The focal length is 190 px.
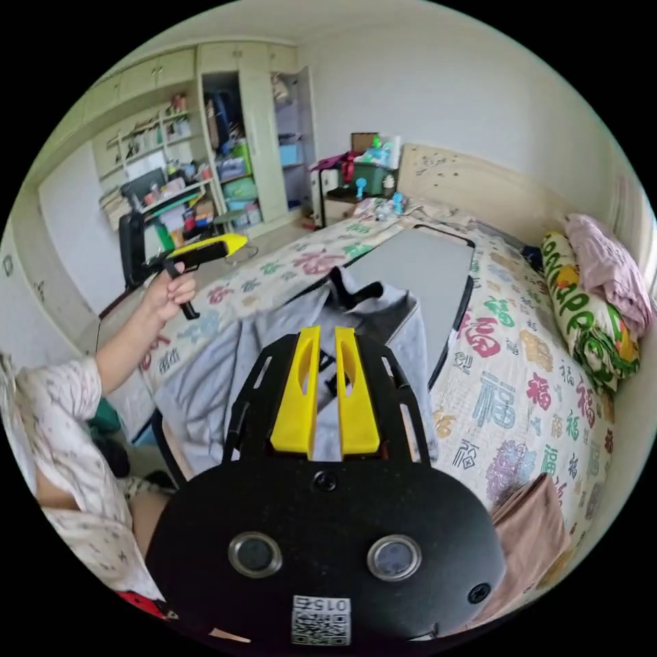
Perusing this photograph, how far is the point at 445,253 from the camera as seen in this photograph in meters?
1.176

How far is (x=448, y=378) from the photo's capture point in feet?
1.920

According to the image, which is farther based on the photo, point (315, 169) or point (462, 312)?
point (315, 169)

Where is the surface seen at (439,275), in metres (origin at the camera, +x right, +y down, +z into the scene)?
(0.654, -0.348, 0.978)

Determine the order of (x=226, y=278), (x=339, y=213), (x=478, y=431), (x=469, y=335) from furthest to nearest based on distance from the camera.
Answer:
(x=339, y=213), (x=226, y=278), (x=469, y=335), (x=478, y=431)

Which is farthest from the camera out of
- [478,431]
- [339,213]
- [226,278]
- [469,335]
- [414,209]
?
[339,213]

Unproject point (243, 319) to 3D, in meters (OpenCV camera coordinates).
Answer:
(-0.361, -0.067, 0.787)

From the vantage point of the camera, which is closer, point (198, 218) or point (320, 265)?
point (320, 265)

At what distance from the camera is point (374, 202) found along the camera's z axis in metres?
1.918

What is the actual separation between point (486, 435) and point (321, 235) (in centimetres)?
162.0

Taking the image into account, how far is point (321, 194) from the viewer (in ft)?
8.075

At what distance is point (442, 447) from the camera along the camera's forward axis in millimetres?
451

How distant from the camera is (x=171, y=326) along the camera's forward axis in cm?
80.9

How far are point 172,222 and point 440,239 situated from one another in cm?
370.0

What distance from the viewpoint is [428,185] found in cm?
184.7

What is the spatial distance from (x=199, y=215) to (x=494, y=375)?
3.772 m

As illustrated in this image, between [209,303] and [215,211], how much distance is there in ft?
8.448

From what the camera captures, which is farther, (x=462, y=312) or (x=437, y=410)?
(x=462, y=312)

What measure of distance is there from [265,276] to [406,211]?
5.970ft

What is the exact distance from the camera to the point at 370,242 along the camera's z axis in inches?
50.70

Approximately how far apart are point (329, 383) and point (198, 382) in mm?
480

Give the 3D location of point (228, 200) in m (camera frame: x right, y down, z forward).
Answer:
(-1.614, -2.218, 2.456)

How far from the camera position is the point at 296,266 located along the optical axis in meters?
1.117
